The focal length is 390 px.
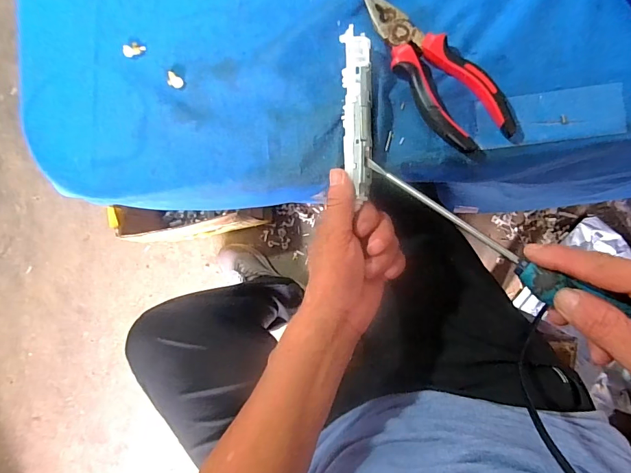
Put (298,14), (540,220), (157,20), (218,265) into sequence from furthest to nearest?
1. (218,265)
2. (540,220)
3. (157,20)
4. (298,14)

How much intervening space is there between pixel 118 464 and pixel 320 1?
1.218m

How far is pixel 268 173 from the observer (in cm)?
35.9

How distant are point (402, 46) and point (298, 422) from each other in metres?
0.310

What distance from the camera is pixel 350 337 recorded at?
1.026 feet

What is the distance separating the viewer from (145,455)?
1.090 meters

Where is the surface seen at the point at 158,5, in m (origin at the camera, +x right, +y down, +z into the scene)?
(-0.151, -0.224, 0.394)

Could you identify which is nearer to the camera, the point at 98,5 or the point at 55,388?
the point at 98,5

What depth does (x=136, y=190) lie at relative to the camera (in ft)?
1.278

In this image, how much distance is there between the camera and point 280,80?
356 mm

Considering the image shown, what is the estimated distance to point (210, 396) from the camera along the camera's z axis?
482 mm

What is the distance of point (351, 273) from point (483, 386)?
19.4cm

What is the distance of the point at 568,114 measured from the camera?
30.3 centimetres

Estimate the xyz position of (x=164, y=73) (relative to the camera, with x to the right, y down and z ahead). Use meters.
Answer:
(-0.142, -0.155, 0.385)

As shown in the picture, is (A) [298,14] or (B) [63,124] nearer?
(A) [298,14]

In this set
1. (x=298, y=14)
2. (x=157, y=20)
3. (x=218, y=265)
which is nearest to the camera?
(x=298, y=14)

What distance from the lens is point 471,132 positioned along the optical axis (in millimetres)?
319

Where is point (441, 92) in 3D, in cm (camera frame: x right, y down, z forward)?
(10.8, -12.3, 32.5)

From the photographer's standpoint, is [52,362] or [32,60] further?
[52,362]

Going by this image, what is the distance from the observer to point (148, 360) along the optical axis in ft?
1.740

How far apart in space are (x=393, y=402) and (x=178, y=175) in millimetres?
308

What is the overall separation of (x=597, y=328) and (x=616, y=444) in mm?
219

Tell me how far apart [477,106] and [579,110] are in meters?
0.080
